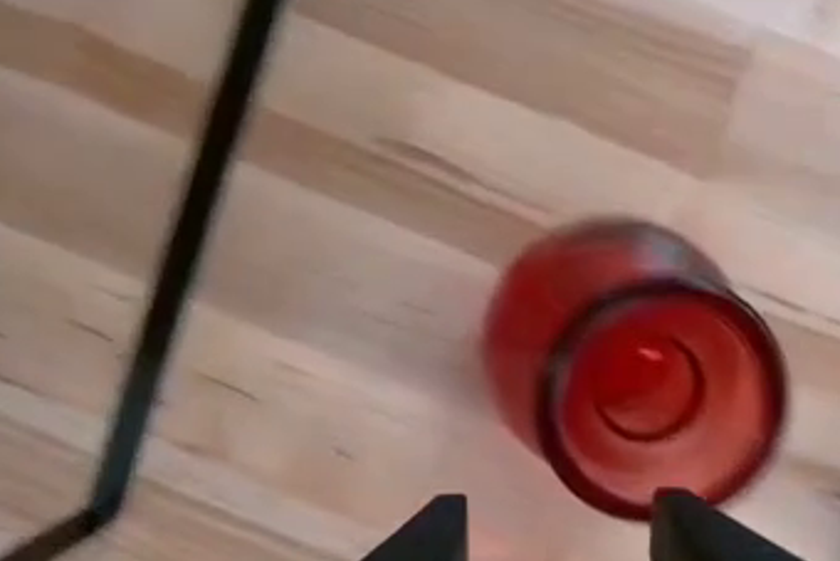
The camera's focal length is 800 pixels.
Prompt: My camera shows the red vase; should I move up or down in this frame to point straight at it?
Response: up

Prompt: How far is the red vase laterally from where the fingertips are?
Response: right by 0.6 inches

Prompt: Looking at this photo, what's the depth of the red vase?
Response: ~5.6 inches

